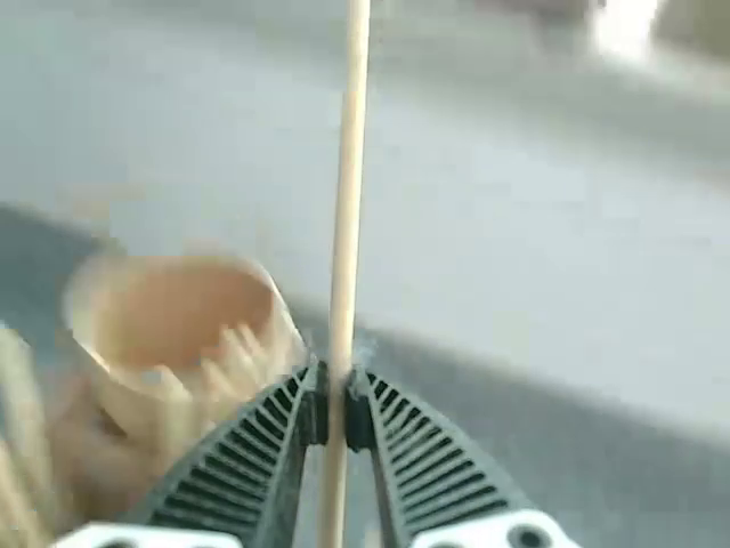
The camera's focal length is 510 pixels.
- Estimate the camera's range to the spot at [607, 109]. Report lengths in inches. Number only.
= 15.1
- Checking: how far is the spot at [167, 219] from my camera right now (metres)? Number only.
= 0.541
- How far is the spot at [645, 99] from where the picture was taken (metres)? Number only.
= 0.373
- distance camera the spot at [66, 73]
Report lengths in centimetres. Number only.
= 48.0
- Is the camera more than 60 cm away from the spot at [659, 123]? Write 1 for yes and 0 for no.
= 0
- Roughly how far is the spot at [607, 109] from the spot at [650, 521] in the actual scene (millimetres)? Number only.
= 303
